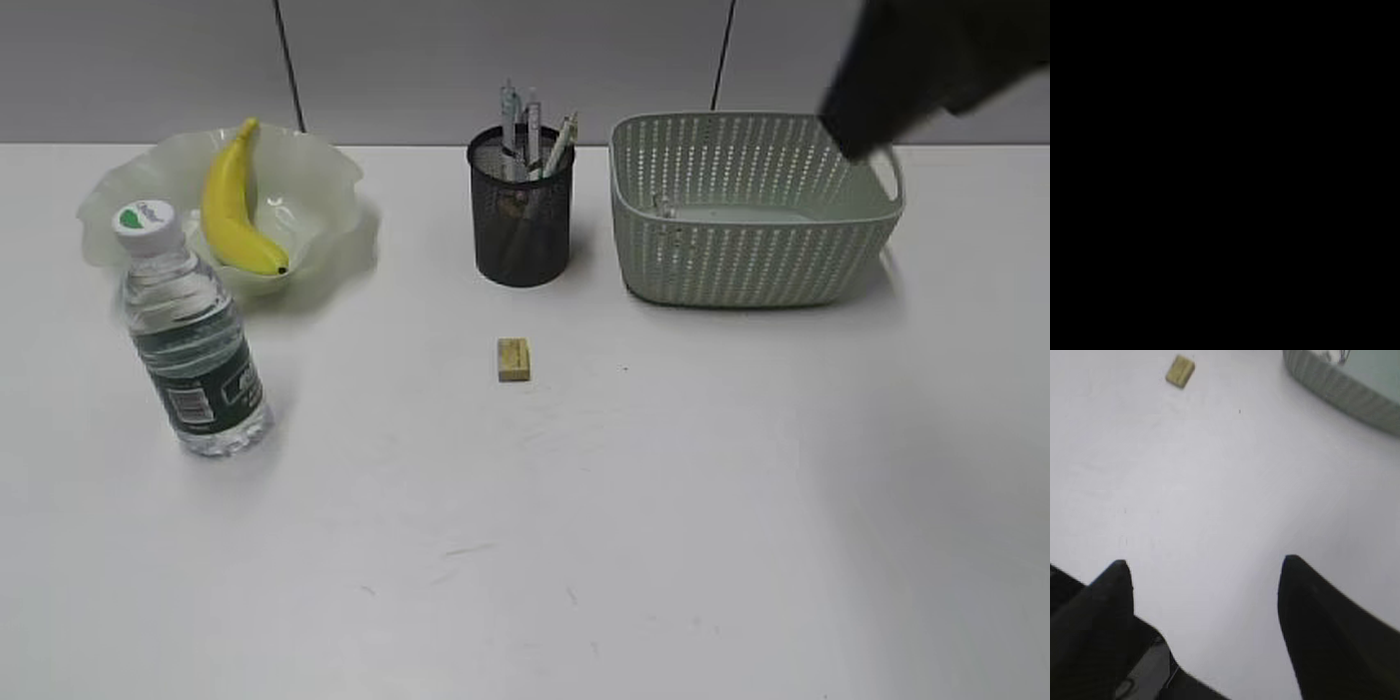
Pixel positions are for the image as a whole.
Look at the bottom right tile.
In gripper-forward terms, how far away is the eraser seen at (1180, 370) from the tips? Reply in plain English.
That'd be 0.328m.
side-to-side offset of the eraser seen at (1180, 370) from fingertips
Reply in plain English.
For the eraser seen at (1180, 370): 0.022m left.
